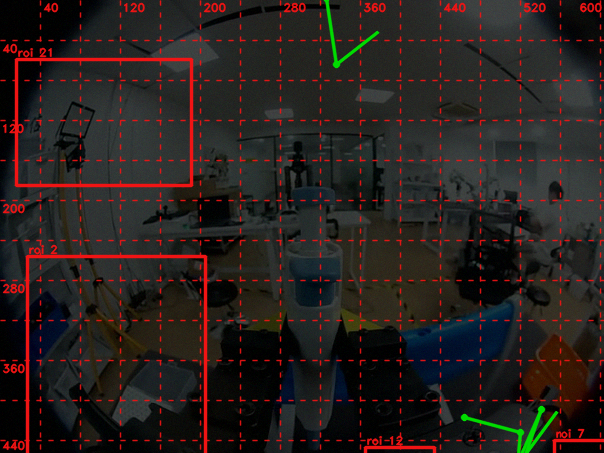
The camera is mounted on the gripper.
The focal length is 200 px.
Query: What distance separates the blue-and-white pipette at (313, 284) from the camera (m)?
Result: 0.08 metres
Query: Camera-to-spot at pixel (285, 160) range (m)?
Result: 5.25 metres
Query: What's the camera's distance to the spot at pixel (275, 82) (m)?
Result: 2.35 metres
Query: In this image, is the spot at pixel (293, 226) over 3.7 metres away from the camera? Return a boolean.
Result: false
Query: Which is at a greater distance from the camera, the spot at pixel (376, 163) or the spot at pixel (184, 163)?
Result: the spot at pixel (376, 163)
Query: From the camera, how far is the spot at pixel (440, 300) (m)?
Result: 1.64 metres
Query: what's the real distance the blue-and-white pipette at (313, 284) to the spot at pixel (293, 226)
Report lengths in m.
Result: 1.48 metres
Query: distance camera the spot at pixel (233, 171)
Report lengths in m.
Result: 4.98 metres
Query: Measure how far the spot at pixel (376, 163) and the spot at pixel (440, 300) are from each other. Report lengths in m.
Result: 4.59 metres
